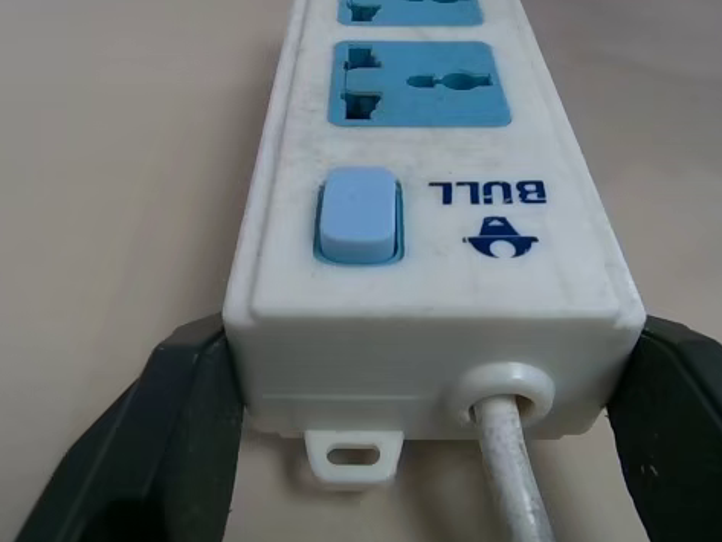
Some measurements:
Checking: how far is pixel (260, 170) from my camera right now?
I'd say 10.5cm.
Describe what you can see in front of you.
A white power strip with light-blue sockets and a blue switch sits between my two dark gripper fingers. It has a dark-blue logo printed upside down from my viewpoint, and a white cable comes out of its near end. The surface behind it is plain and beige.
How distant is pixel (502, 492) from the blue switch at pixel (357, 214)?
Close to 4.4cm.
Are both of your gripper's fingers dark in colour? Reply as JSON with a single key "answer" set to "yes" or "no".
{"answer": "yes"}
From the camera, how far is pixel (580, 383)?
Roughly 8.7cm from the viewpoint.
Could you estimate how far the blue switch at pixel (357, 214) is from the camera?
8.9cm, roughly.
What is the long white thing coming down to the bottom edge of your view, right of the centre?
A power cable
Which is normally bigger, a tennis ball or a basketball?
A basketball
